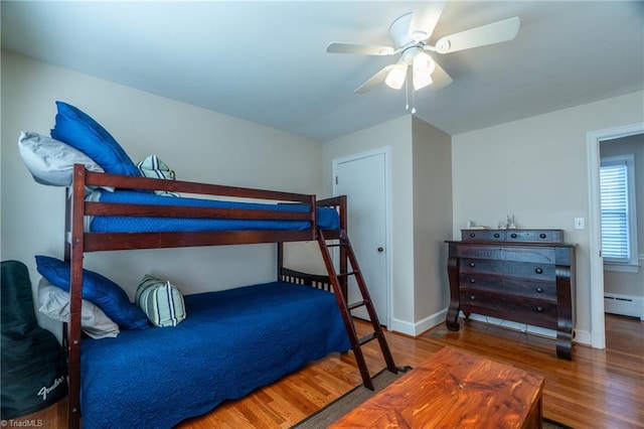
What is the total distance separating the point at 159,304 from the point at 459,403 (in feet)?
5.90

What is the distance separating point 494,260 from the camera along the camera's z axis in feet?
9.41

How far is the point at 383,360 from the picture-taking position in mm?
2424

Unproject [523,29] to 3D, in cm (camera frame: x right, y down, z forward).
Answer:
(122, -112, 169)

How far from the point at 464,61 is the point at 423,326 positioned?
99.7 inches

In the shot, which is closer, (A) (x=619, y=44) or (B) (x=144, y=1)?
(B) (x=144, y=1)

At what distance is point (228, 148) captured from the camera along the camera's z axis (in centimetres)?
297

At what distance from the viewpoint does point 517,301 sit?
272cm

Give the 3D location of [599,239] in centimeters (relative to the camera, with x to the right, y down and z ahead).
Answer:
(264, 24, 265)

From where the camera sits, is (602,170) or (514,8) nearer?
(514,8)

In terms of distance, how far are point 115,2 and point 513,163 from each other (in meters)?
3.73

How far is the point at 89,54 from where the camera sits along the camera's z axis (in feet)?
6.32

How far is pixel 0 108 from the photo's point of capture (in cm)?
185

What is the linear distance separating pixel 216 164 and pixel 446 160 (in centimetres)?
275

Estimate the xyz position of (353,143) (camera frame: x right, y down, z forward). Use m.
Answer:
(0.41, -0.91, 3.55)

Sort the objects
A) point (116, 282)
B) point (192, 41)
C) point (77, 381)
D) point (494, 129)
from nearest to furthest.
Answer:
point (77, 381)
point (192, 41)
point (116, 282)
point (494, 129)

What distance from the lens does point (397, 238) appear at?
10.1 ft

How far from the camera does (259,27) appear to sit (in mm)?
1671

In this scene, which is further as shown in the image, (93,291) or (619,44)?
(619,44)

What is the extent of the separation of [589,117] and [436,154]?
1402 mm

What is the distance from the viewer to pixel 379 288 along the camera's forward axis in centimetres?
327

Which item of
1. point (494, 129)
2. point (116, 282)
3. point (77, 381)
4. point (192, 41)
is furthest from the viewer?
point (494, 129)

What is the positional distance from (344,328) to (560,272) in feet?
6.56
